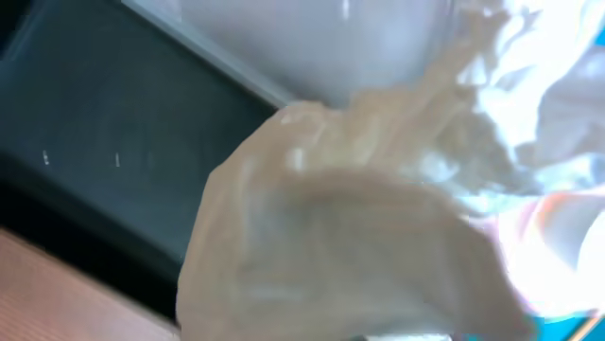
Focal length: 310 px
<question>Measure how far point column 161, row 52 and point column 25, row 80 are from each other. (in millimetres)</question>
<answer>~107 mm.</answer>
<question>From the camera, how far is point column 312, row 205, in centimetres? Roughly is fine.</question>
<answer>~22 cm.</answer>
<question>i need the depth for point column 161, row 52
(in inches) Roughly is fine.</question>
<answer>~9 in.</answer>
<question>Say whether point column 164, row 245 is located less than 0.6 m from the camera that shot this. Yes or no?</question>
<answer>Yes.</answer>
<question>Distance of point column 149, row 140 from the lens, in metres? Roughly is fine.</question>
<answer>~0.25 m.</answer>
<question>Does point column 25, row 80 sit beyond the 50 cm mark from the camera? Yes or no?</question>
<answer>No.</answer>
